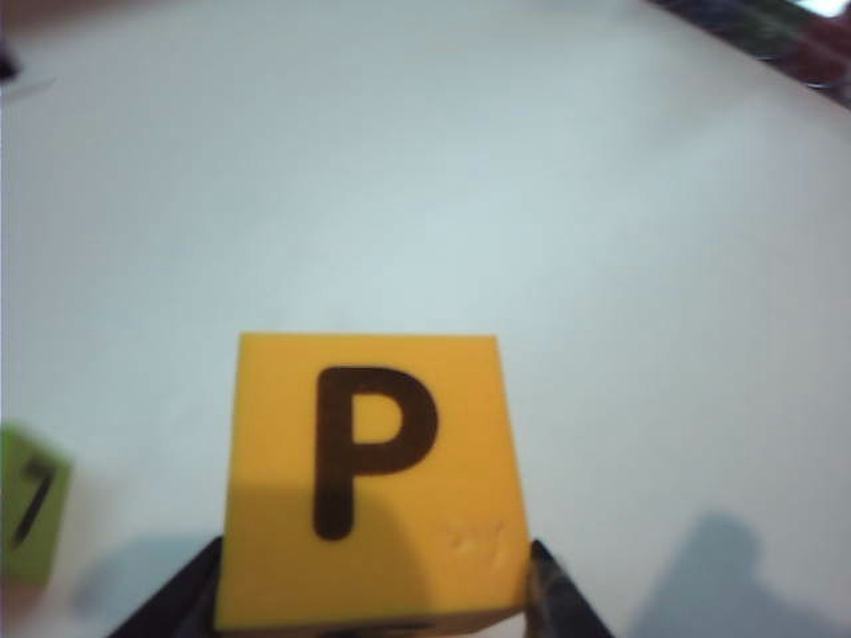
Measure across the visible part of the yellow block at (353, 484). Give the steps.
Physical span ≈ 4.6 cm
Edges: (231, 483), (519, 487)
Span in pixels = √((519 − 231)² + (487 − 483)²) = 288 px
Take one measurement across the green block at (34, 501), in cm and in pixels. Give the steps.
Physical span ≈ 5.3 cm
Edges: (33, 582), (36, 440)
Span in pixels = √((36 − 33)² + (582 − 440)²) = 142 px
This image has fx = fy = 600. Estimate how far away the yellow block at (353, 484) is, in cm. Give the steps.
Depth = focal length × physical span / span in pixels = 600 × 4.6 / 288 = 9.6 cm
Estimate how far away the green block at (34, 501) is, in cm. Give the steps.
Depth = focal length × physical span / span in pixels = 600 × 5.3 / 142 = 22.4 cm
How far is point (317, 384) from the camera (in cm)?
10.1
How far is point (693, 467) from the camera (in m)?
0.281
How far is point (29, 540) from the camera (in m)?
0.218
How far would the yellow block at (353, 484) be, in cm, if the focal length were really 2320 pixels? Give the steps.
Depth = focal length × physical span / span in pixels = 2320 × 4.6 / 288 = 37.1 cm
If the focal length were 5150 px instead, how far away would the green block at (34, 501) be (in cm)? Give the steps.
Depth = focal length × physical span / span in pixels = 5150 × 5.3 / 142 = 192.2 cm
